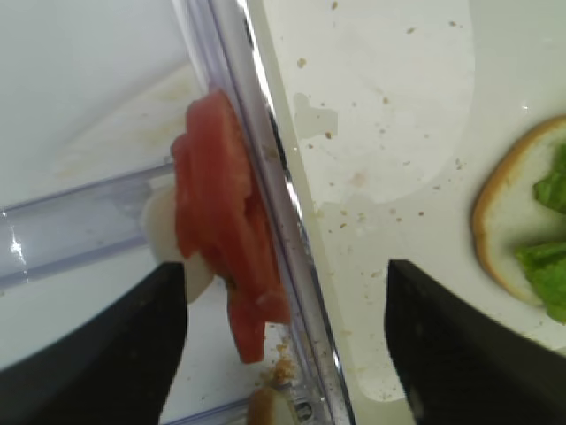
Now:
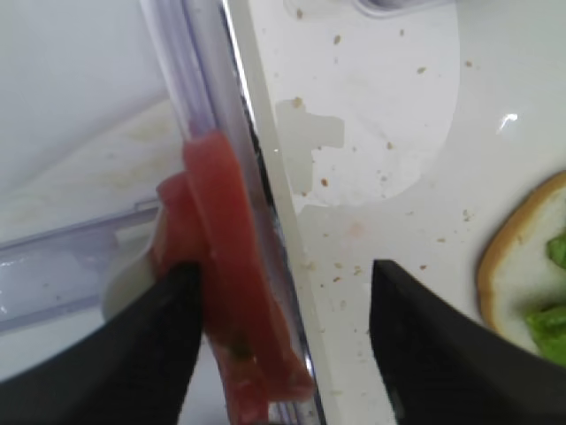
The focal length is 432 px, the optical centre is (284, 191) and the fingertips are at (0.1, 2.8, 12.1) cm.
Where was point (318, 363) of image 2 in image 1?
[329, 303]
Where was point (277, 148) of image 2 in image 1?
[285, 105]
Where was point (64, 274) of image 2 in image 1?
[105, 221]
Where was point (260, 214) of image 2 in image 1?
[273, 166]
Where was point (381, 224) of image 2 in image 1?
[381, 173]
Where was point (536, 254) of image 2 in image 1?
[523, 196]
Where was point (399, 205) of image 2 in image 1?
[397, 155]
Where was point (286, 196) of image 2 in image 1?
[295, 149]
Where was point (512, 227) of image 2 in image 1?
[500, 172]
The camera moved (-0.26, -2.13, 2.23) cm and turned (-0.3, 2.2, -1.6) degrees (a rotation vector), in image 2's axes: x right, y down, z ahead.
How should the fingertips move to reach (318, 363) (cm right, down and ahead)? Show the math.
Match in image 1: (329, 303)
Lens distortion: small
Without the rotation = (329, 303) rotated by (0.3, -2.2, 1.6) degrees = (309, 301)
Parallax in y = 301 − 363 = -62 px
Pixels from centre = 301 − 191 = 110 px
Depth = (focal length × move down − pixels from centre × move ahead) / parallax = (432 × (-2.13) − 110 × 2.23) / (-62) = (-920.16 − 245.3) / (-62) = -1165.46 / (-62) = 18.8 cm
Right of the camera = (x − centre x) × depth / focal length = (318 − 284) × 18.8 / 432 = 1.5 cm
Down from the camera = (y − centre y) × depth / focal length = (363 − 191) × 18.8 / 432 = 7.5 cm
From the fingertips = (right, down, depth) − fingertips = (1.5, 7.5, 18.8) − (0.1, 2.8, 12.1) = (1.4, 4.7, 6.7) cm
Is that point where the fingertips would close? no
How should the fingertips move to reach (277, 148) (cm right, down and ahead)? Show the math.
Match in image 1: (285, 105)
Lens distortion: small
Without the rotation = (285, 105) rotated by (0.3, -2.2, 1.6) degrees = (271, 102)
Parallax in y = 102 − 148 = -46 px
Pixels from centre = 102 − 191 = -89 px
Depth = (focal length × move down − pixels from centre × move ahead) / parallax = (432 × (-2.13) − (-89) × 2.23) / (-46) = (-920.16 − (-198.47)) / (-46) = -721.69 / (-46) = 15.7 cm
Right of the camera = (x − centre x) × depth / focal length = (277 − 284) × 15.7 / 432 = -0.3 cm
Down from the camera = (y − centre y) × depth / focal length = (148 − 191) × 15.7 / 432 = -1.6 cm
From the fingertips = (right, down, depth) − fingertips = (-0.3, -1.6, 15.7) − (0.1, 2.8, 12.1) = (-0.4, -4.4, 3.6) cm
Is that point where the fingertips would close? no
